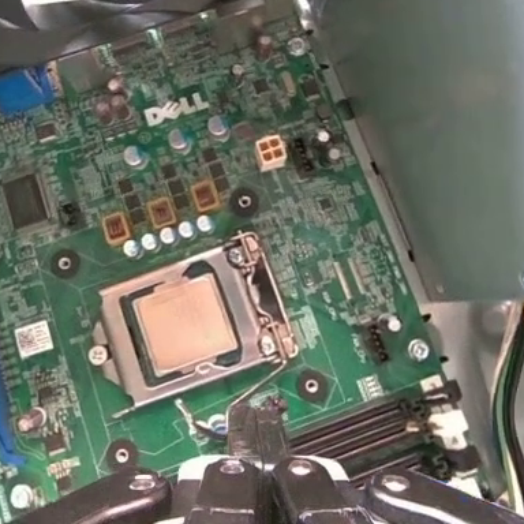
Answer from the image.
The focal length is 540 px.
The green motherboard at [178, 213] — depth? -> ~219 mm.
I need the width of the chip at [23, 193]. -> ~15 mm.
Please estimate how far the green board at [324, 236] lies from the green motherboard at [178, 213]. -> ~60 mm.
